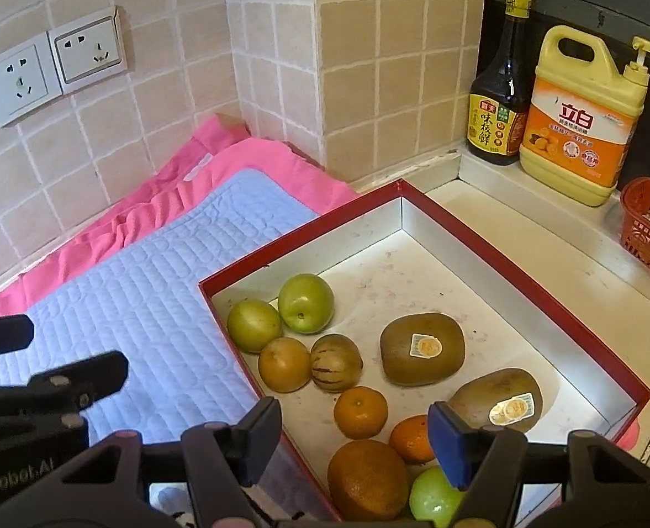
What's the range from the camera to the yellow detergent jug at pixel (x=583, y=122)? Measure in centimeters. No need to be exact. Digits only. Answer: 42
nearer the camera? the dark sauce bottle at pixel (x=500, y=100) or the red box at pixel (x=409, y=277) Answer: red box
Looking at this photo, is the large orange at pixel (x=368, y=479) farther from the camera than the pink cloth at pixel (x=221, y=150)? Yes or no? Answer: no
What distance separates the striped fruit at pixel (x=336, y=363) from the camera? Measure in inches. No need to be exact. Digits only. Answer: 12
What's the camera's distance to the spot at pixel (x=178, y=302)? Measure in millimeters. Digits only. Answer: 413
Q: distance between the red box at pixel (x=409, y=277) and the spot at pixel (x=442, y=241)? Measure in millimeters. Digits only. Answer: 48
